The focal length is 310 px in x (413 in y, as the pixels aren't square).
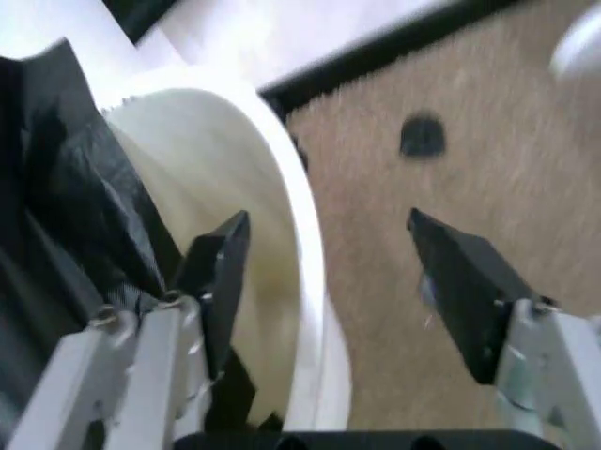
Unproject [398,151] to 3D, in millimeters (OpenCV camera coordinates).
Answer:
(148, -83, 438)

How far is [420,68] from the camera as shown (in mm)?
469

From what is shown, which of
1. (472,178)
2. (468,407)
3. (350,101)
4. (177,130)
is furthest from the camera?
(350,101)

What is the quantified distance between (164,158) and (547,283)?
397mm

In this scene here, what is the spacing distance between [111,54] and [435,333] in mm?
481

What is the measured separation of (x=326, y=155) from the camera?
0.476m

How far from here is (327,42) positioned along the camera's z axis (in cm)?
44.9

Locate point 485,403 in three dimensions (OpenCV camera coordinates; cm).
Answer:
(20.0, 13.9, 31.6)

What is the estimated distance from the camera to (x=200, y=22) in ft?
1.298

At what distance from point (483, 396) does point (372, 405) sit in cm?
11.6

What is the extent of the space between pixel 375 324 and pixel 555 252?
0.210 m

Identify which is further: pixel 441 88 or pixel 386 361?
pixel 441 88

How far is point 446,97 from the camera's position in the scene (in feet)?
1.438

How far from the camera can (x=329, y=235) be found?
0.431 meters

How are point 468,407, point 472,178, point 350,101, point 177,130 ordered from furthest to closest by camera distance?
point 350,101
point 472,178
point 468,407
point 177,130

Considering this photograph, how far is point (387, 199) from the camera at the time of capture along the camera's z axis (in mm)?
421

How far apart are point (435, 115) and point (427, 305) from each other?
20.8 centimetres

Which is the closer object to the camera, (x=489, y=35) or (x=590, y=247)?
(x=590, y=247)

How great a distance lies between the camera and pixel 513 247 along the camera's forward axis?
0.354 meters

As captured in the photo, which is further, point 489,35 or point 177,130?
point 489,35

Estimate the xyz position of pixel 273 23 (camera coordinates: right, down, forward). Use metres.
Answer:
(-0.030, -0.206, 0.408)

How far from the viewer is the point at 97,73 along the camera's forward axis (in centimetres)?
40.2

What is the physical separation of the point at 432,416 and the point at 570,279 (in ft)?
0.615
